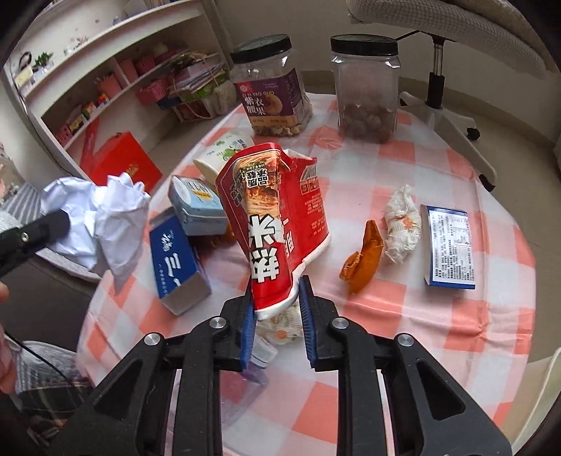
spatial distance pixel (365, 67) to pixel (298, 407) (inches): 14.8
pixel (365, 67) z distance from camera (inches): 7.8
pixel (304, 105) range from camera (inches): 12.6
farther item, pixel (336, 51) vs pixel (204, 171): pixel (204, 171)
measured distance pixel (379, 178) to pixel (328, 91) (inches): 38.0
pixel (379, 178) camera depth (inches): 9.9
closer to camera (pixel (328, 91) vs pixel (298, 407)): pixel (298, 407)
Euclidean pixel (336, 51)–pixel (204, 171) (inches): 9.9
